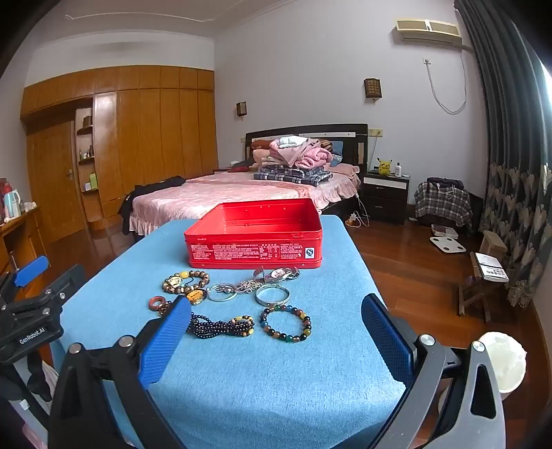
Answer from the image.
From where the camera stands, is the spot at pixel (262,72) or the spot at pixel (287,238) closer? the spot at pixel (287,238)
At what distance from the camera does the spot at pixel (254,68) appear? 8.7 ft
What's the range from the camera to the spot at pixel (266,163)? 5.6 ft
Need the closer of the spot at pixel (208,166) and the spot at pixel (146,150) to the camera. the spot at pixel (146,150)
